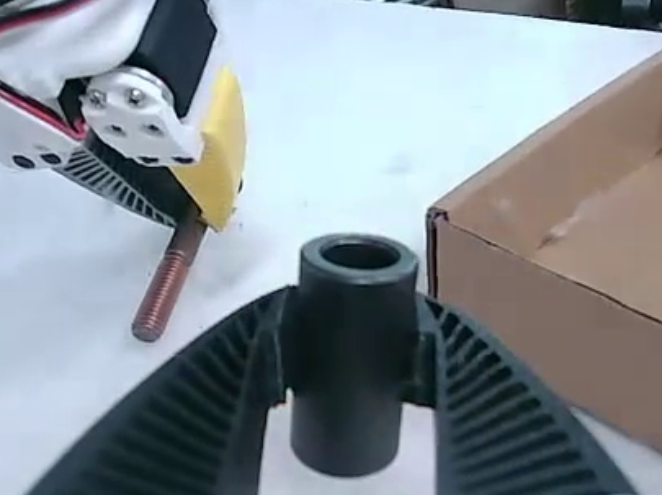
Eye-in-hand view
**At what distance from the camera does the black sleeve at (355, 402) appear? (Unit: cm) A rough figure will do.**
Estimated at 12 cm.

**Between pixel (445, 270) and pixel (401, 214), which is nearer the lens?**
Pixel (445, 270) is closest.

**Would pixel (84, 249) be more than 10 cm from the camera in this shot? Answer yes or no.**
Yes.

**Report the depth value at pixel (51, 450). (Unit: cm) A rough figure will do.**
Its depth is about 21 cm.

